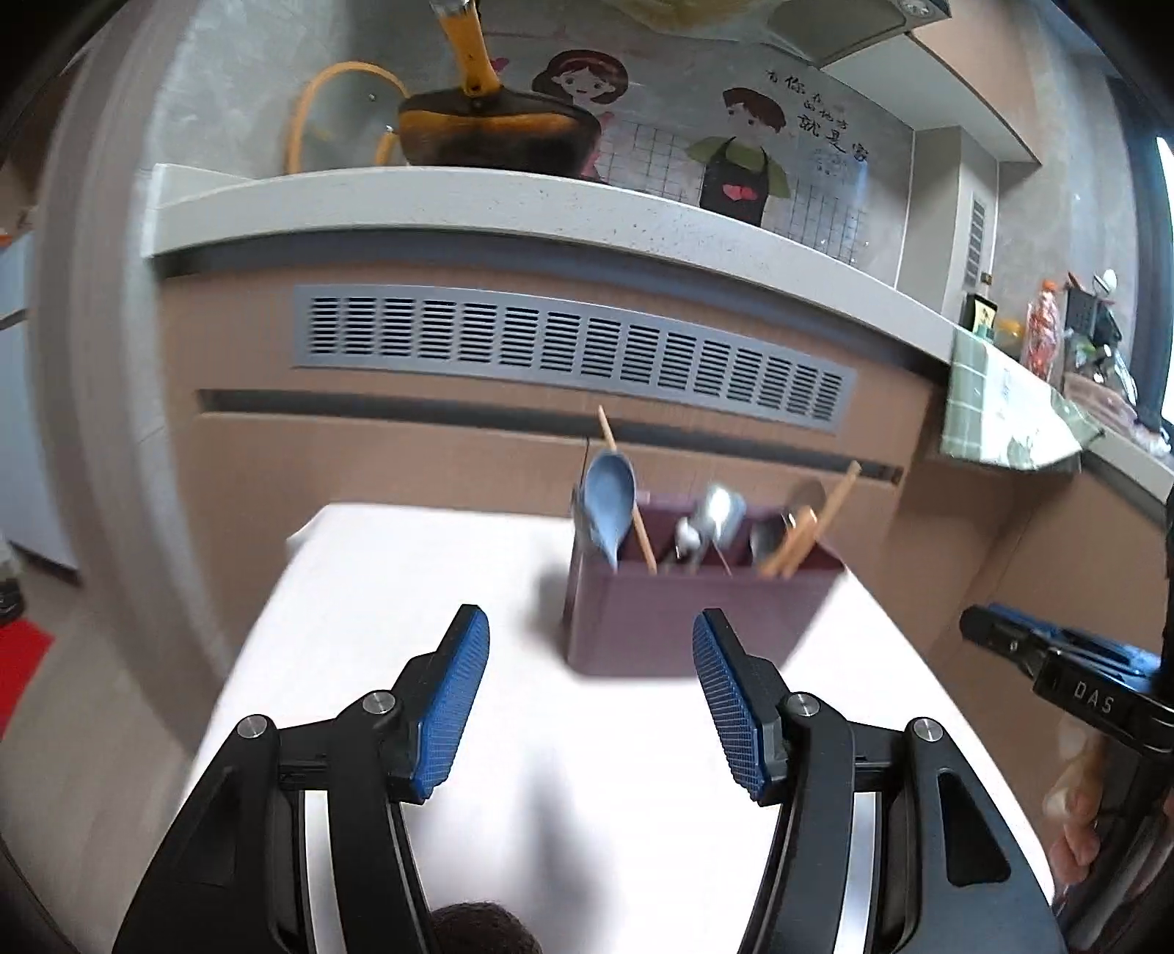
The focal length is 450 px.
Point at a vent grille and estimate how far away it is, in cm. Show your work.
Pixel: (573, 353)
Endpoints: (567, 388), (577, 302)
Apparent size = √((577 − 567)² + (388 − 302)²) = 87 px
Actual size ≈ 8.0 cm
Depth = focal length × actual size / apparent size = 450 × 8.0 / 87 = 41.4 cm
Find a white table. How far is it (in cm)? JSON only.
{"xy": [441, 588], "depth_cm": 35.0}
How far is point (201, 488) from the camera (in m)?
0.389
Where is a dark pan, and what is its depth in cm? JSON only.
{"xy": [492, 129], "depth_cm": 40.6}
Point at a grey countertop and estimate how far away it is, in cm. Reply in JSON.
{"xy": [478, 202], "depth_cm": 30.2}
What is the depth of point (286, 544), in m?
0.439
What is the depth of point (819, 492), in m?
0.507
